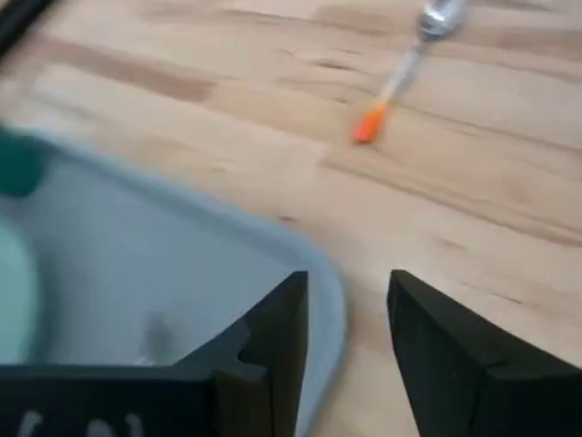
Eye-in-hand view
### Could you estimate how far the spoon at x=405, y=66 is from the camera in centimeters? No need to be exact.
~34 cm

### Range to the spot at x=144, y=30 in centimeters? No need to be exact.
~49 cm

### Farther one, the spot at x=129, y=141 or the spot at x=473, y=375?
The spot at x=129, y=141

